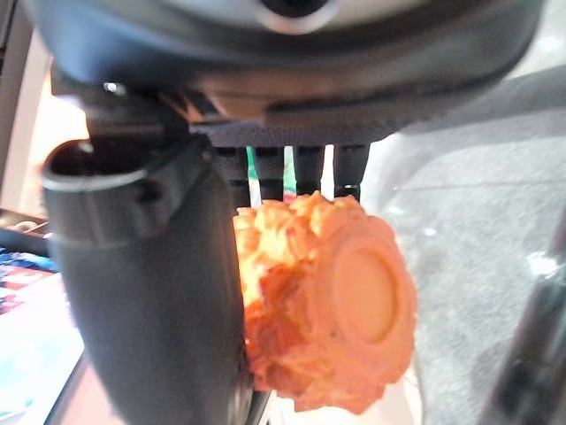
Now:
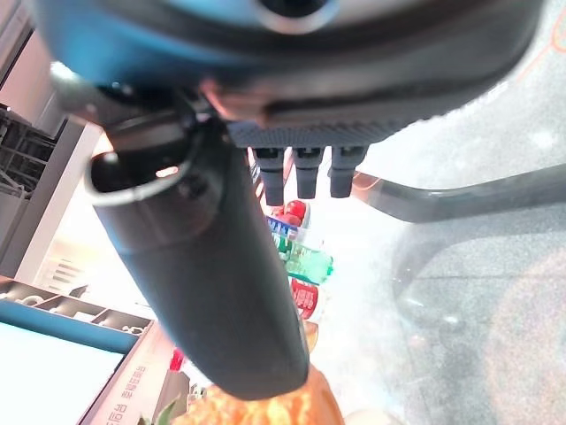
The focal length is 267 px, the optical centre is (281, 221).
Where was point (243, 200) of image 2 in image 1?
on the gripper
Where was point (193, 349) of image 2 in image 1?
on the gripper
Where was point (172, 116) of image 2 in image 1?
on the gripper
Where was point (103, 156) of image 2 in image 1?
on the gripper
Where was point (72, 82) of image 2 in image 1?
on the gripper
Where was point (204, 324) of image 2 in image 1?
on the gripper
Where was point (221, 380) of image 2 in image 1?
on the gripper
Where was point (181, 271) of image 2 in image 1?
on the gripper
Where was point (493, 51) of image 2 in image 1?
on the gripper
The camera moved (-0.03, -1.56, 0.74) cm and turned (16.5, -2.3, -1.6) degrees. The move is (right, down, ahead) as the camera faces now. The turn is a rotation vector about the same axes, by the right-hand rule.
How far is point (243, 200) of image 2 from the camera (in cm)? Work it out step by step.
In image 1: it moves with the camera, so can't triangulate
Estimated depth ≈ 6.6 cm
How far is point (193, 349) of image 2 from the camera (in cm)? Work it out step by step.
In image 1: it moves with the camera, so can't triangulate
Estimated depth ≈ 8.2 cm
